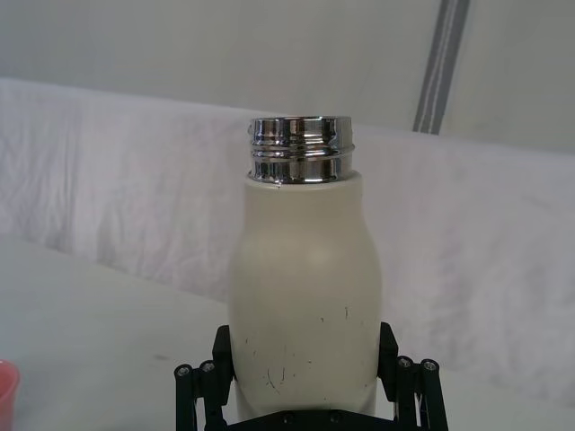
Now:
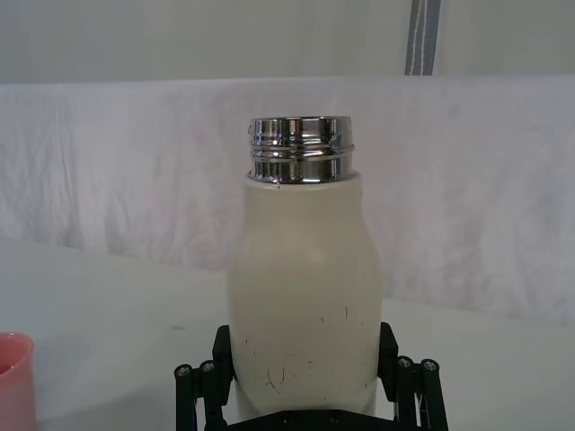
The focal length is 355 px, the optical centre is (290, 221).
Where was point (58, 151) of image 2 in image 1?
[62, 153]
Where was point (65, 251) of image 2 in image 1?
[54, 256]
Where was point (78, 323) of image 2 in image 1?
[61, 341]
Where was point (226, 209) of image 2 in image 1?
[224, 235]
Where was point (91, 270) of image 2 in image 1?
[79, 281]
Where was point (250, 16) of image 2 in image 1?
[270, 47]
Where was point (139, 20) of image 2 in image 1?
[161, 34]
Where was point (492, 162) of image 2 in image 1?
[490, 226]
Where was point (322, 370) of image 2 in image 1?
moved
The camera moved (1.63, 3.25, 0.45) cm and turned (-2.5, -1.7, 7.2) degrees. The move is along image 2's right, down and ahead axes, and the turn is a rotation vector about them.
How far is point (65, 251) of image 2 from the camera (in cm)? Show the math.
Match in image 1: (54, 256)
Lens distortion: small
Without the rotation = (54, 256) rotated by (2.5, 1.7, -7.2) degrees = (75, 268)
Disparity in y = 268 - 251 = 17 px
Pixels from centre = 268 - 221 = 47 px
Depth = (focal length * move down - pixels from centre * move ahead) / disparity = (355 * 3.25 - 47 * 0.45) / 17 = (1153.75 - 21.15) / 17 = 1132.6 / 17 = 66.6 cm
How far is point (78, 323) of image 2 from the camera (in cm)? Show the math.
Match in image 1: (61, 341)
Lens distortion: small
Without the rotation = (61, 341) rotated by (2.5, 1.7, -7.2) degrees = (94, 348)
Disparity in y = 348 - 323 = 25 px
Pixels from centre = 348 - 221 = 127 px
Depth = (focal length * move down - pixels from centre * move ahead) / disparity = (355 * 3.25 - 127 * 0.45) / 25 = (1153.75 - 57.15) / 25 = 1096.6 / 25 = 43.9 cm
